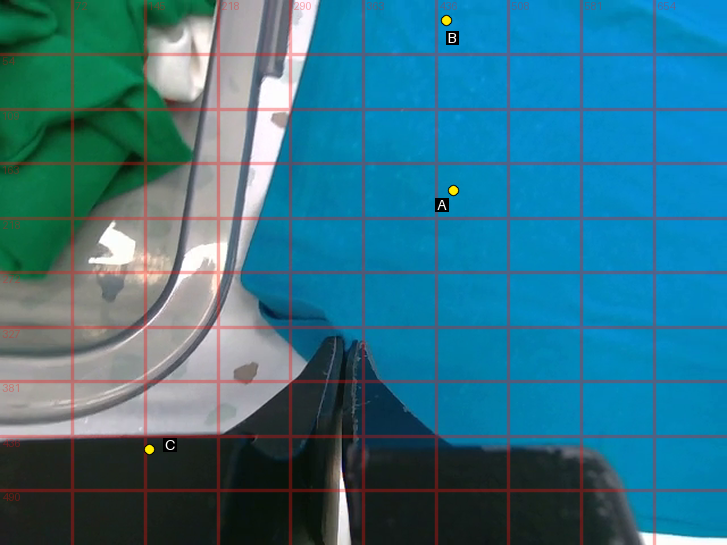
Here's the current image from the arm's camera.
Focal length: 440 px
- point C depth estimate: 1.3 inches
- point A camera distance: 9.1 inches
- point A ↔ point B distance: 3.9 inches
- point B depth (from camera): 9.6 inches
